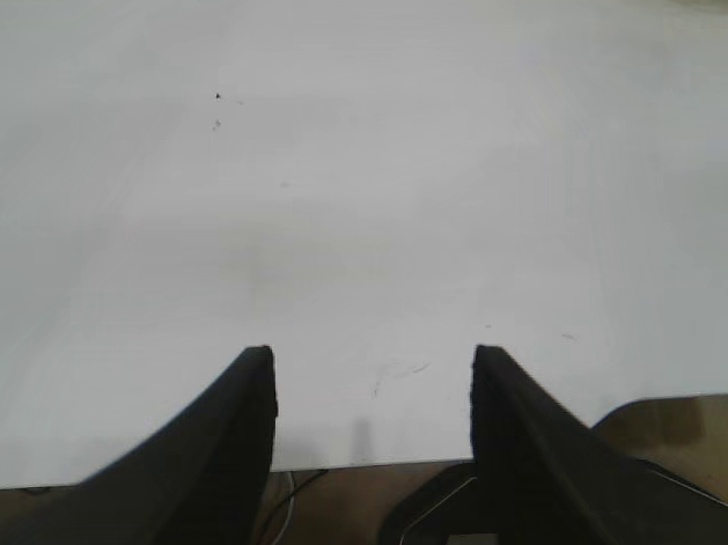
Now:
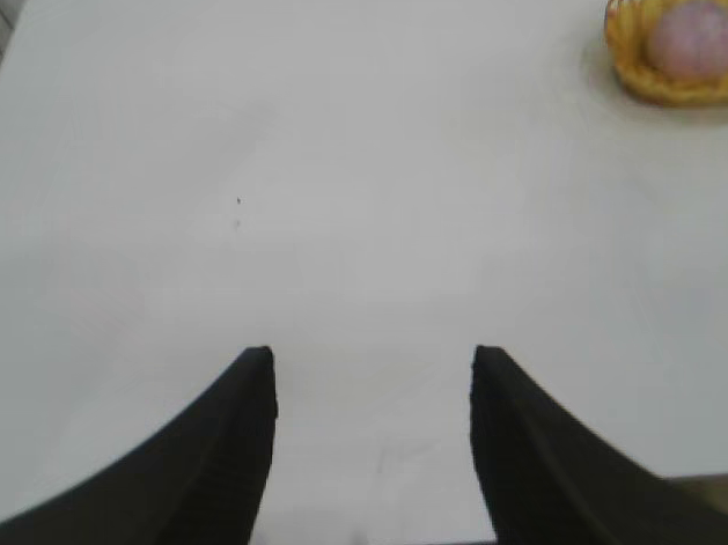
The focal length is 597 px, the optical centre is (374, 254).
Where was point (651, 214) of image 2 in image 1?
[700, 93]
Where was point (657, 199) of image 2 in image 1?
[710, 74]
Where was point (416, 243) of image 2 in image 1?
[424, 128]
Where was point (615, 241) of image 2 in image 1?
[655, 127]
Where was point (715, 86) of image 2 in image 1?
out of view
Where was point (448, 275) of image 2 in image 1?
[460, 168]
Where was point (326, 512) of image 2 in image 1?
[324, 431]
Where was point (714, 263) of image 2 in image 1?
out of view
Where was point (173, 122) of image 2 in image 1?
out of view
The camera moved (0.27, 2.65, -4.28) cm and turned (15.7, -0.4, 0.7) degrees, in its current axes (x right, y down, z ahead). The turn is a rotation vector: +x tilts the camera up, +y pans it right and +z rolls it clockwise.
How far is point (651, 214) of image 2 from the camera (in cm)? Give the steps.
Match in image 1: (700, 93)
Lens distortion: small
Without the rotation = (700, 93) rotated by (-15.7, 0.4, -0.7) degrees = (693, 256)
Shift in x = 693 − 651 = 42 px
Pixels from centre = 693 − 374 = 319 px
Depth = (focal length × move right − pixels from centre × move ahead) ÷ shift = (597 × 0.27 − 319 × (-4.28)) ÷ 42 = (161.19 − (-1365.32)) ÷ 42 = 1526.51 ÷ 42 = 36.3 cm
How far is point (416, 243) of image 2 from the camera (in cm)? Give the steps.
Match in image 1: (424, 128)
Lens distortion: small
Without the rotation = (424, 128) rotated by (-15.7, 0.4, -0.7) degrees = (427, 293)
Shift in y = 293 − 243 = 50 px
Pixels from centre = 293 − 254 = 39 px
Depth = (focal length × move down − pixels from centre × move ahead) ÷ shift = (597 × 2.65 − 39 × (-4.28)) ÷ 50 = (1582.05 − (-166.92)) ÷ 50 = 1748.97 ÷ 50 = 35.0 cm
